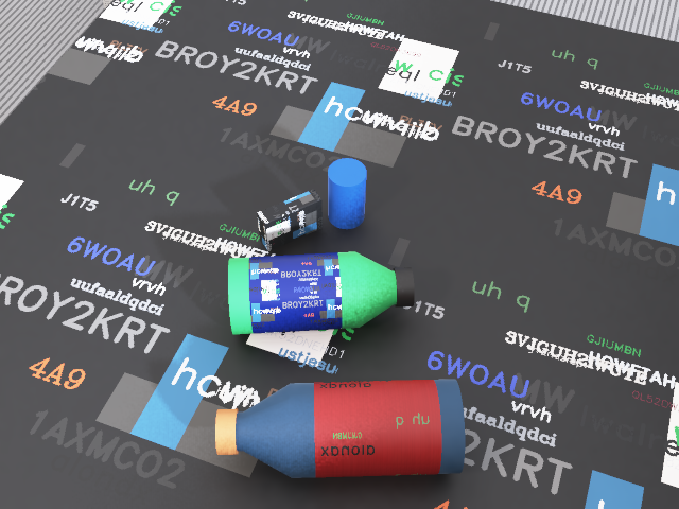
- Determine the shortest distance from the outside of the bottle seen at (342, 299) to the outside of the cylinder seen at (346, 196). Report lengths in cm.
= 5.4
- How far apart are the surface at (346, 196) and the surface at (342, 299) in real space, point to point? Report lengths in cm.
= 10.6
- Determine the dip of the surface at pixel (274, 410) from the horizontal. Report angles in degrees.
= 30
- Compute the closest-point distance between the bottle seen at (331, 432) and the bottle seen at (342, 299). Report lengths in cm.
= 5.4
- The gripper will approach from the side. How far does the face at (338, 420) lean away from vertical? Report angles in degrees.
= 74
